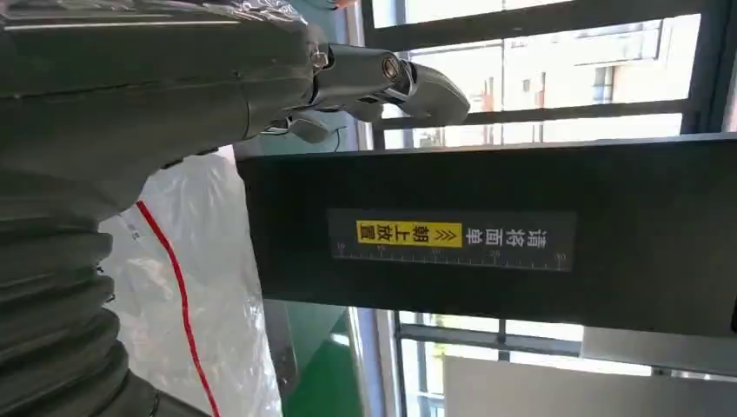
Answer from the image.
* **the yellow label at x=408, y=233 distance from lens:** 277 millimetres
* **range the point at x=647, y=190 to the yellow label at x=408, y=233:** 152 millimetres
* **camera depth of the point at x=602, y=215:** 232 millimetres
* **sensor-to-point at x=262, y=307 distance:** 345 millimetres
